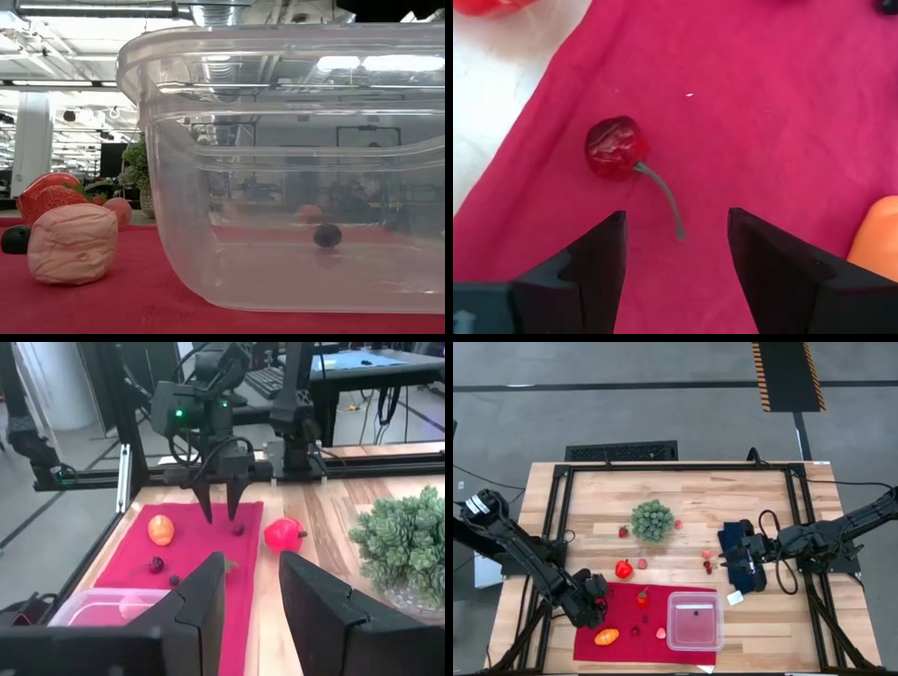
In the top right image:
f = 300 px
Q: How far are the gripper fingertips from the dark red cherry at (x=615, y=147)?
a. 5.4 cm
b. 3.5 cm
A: b. 3.5 cm
